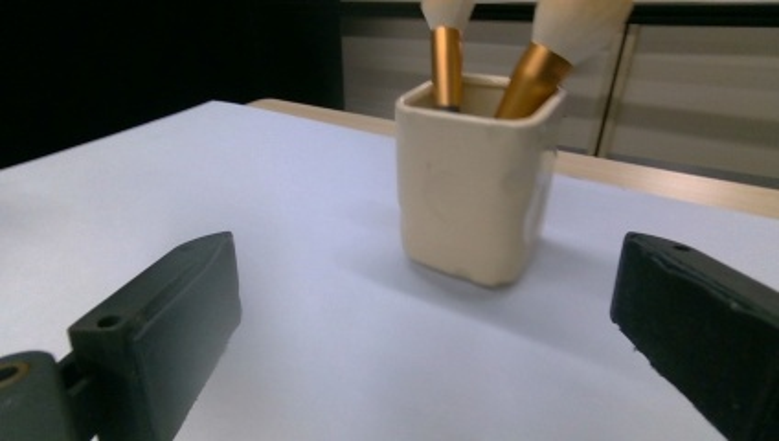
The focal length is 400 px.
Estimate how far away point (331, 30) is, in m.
1.321
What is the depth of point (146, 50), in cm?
102.1
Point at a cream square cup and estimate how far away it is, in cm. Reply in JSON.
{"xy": [474, 158], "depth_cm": 20.0}
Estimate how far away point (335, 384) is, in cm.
19.7
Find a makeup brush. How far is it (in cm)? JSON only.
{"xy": [577, 24], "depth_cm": 19.8}
